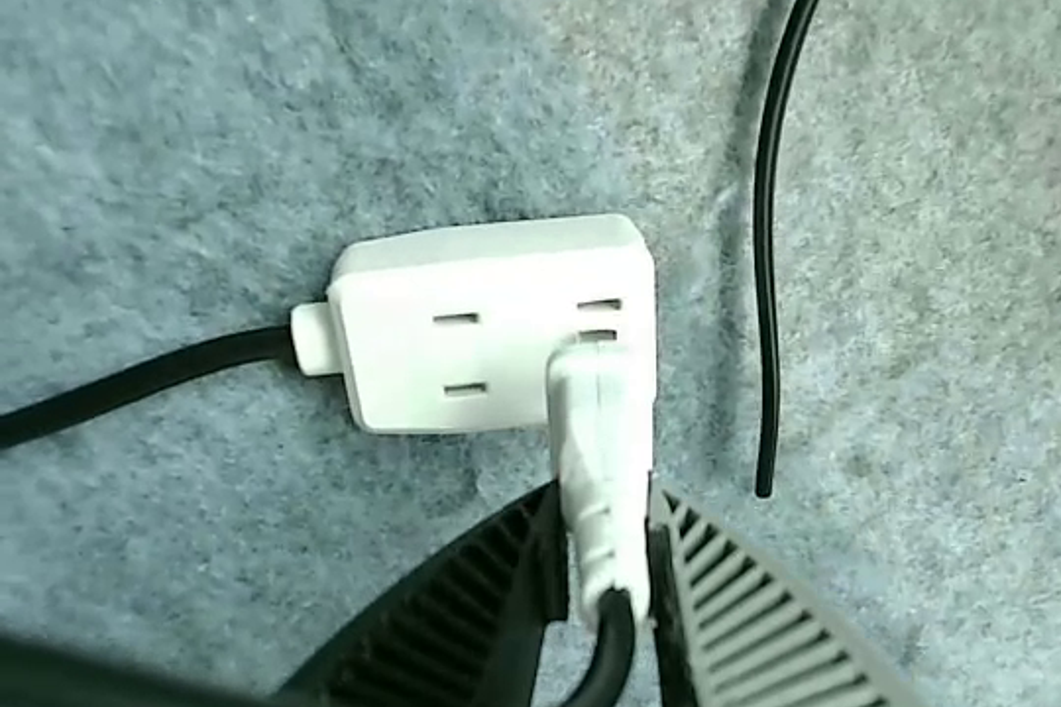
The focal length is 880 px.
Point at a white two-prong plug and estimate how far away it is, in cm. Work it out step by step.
Location: (594, 431)
Edges: (582, 341), (618, 588)
Span in the image = sqrt((618 - 582)^2 + (588 - 341)^2) = 250 px
Physical span: about 3.4 cm
Distance = focal length * physical span / span in the image = 880 * 3.4 / 250 = 12.0 cm
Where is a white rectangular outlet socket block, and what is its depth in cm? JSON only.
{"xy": [462, 332], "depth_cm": 13.6}
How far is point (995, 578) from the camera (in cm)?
22.2
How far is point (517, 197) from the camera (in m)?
0.147
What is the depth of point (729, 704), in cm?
8.6
